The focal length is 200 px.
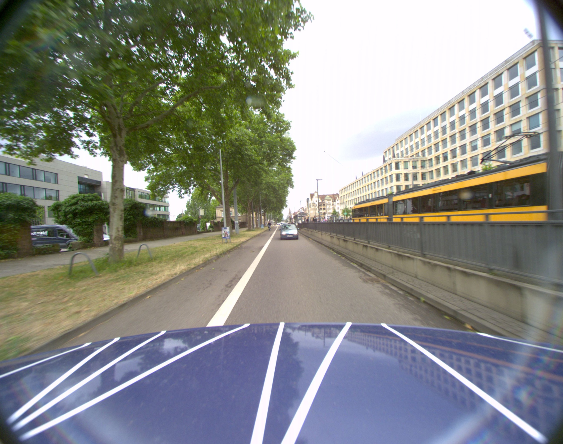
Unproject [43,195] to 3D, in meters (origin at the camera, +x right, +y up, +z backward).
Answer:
(-50.97, 6.22, -42.08)

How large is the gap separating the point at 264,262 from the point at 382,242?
4554 mm

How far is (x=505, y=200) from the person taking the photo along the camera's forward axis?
11852 mm

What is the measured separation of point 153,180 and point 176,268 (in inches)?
895

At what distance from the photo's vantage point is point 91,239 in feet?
51.7

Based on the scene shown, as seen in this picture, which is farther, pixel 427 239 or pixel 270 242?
pixel 270 242

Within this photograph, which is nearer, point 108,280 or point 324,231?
point 108,280

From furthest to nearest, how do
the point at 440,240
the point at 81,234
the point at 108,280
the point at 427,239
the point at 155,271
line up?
the point at 81,234 → the point at 155,271 → the point at 108,280 → the point at 427,239 → the point at 440,240

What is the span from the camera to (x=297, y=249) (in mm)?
11853

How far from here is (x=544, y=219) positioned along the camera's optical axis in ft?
27.1

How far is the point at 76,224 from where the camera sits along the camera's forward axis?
15.2 metres

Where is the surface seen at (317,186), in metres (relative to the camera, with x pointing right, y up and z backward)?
(3.10, 3.27, -17.30)

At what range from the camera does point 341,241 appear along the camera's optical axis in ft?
33.4

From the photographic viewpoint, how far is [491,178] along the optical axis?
10306 millimetres

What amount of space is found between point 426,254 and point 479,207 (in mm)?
10541

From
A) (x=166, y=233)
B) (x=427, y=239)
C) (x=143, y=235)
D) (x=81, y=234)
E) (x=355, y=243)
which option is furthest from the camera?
(x=166, y=233)

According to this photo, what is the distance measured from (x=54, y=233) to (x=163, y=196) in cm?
1105

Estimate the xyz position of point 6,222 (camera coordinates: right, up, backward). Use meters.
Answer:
(-15.04, 0.08, -10.77)

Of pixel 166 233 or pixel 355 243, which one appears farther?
pixel 166 233

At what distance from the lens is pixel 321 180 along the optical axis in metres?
17.3

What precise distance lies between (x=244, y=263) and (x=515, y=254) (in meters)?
7.54

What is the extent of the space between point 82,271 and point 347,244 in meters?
10.5

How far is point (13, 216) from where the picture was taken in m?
11.0
